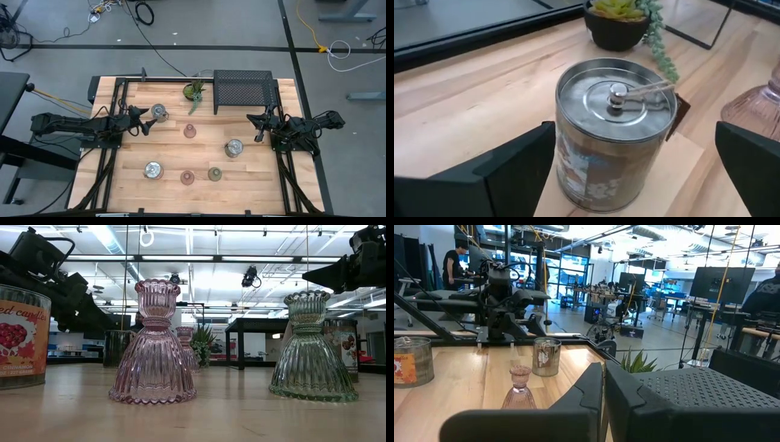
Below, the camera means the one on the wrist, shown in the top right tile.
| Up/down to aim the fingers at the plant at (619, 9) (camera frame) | Up |
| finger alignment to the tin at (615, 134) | Left 11 millimetres; down 8 millimetres |
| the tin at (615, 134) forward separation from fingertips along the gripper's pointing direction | 13 millimetres |
